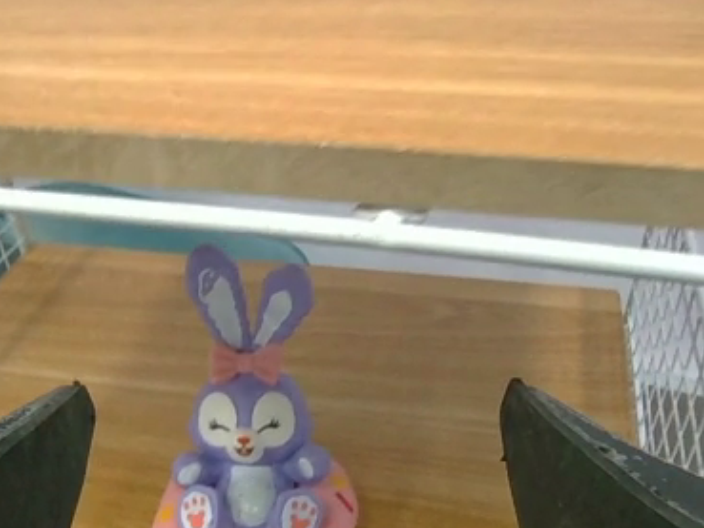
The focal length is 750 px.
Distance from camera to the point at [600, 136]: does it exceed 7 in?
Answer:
nope
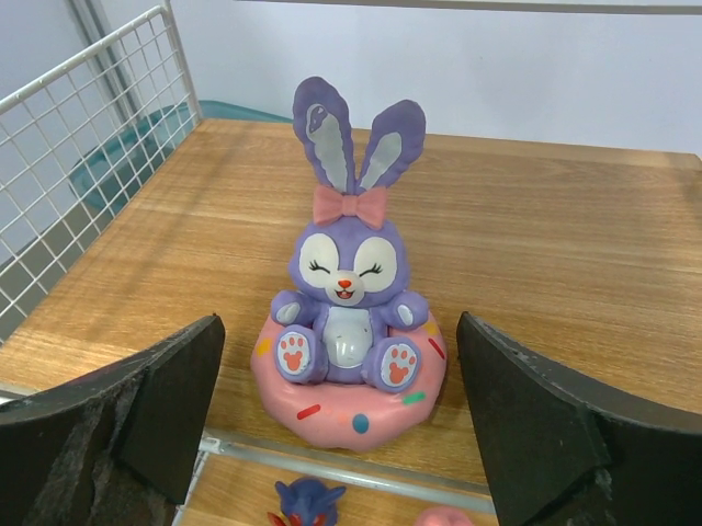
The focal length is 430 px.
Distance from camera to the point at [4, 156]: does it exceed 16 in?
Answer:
yep
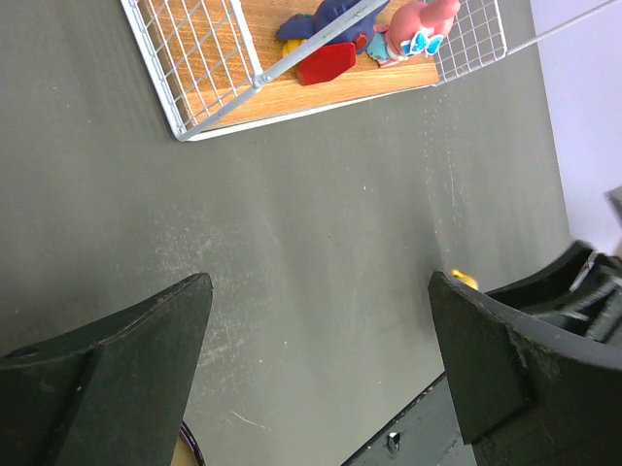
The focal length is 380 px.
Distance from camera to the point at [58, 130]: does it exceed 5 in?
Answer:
yep
